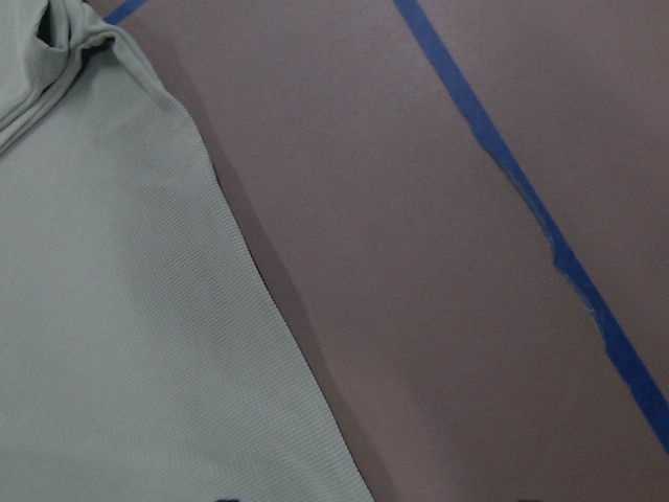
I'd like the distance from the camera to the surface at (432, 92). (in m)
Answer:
0.234 m, roughly.
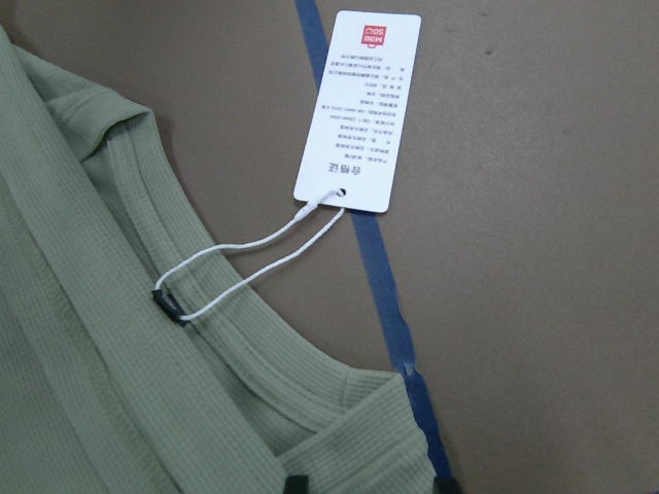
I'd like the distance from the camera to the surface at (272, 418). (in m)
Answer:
0.176 m, roughly.
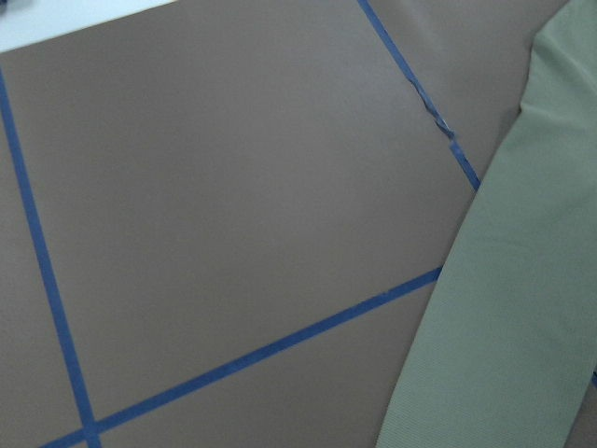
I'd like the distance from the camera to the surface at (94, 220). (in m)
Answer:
0.398 m, roughly.
